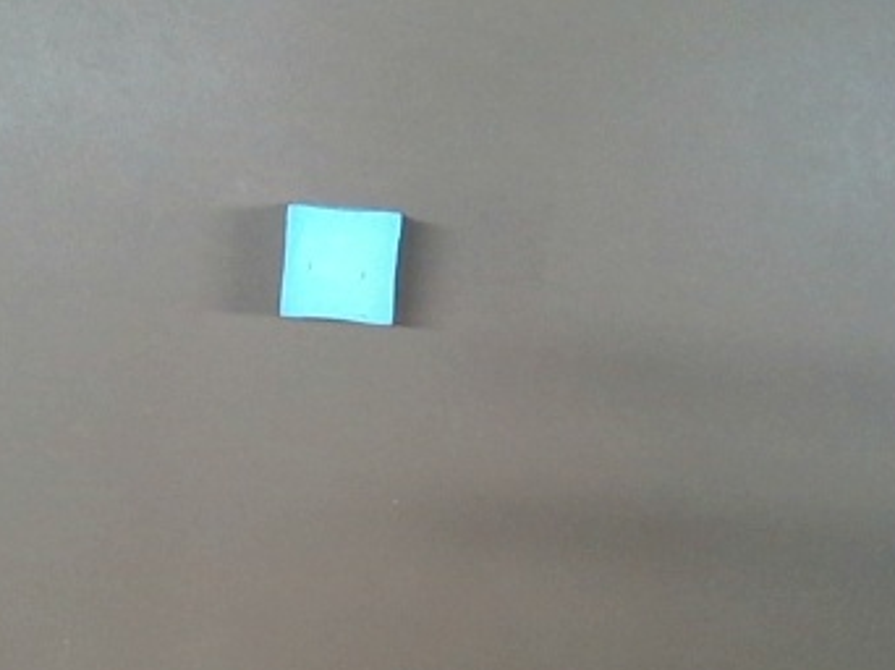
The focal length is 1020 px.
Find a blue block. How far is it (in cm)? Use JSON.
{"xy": [338, 247], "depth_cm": 54.1}
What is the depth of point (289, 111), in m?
0.579
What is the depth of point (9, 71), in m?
0.579
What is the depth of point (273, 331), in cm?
60.8
